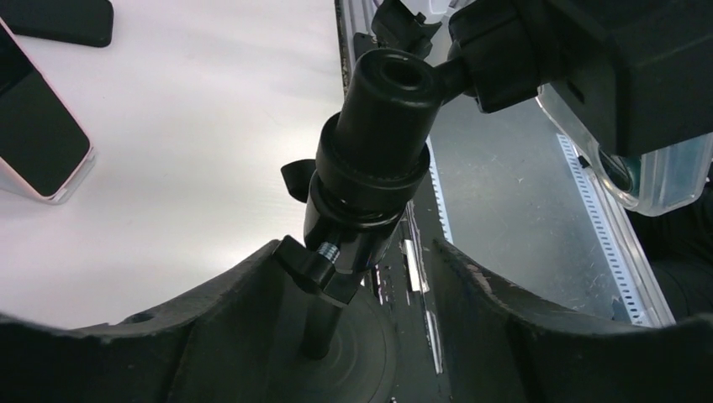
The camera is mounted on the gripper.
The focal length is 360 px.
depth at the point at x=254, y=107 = 48.7cm
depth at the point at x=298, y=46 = 57.3cm
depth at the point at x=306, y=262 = 8.7cm
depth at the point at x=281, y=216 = 43.4cm
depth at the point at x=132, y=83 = 43.1cm
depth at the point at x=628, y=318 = 60.0cm
